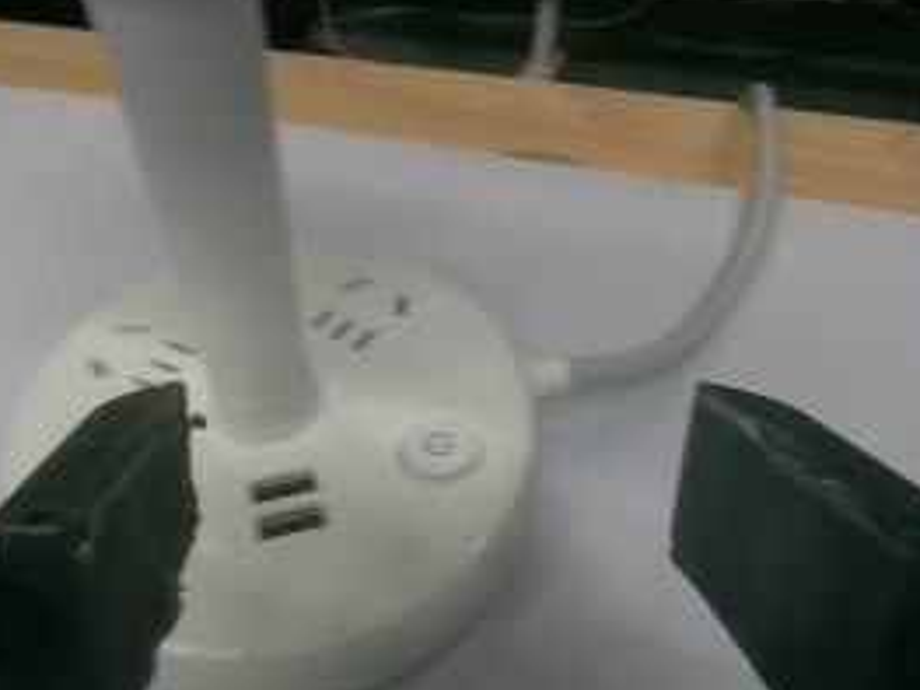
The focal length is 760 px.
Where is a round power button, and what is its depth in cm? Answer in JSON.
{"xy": [432, 450], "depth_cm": 15.7}
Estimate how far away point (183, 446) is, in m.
0.094
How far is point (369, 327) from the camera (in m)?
0.182
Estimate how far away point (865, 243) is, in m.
0.239
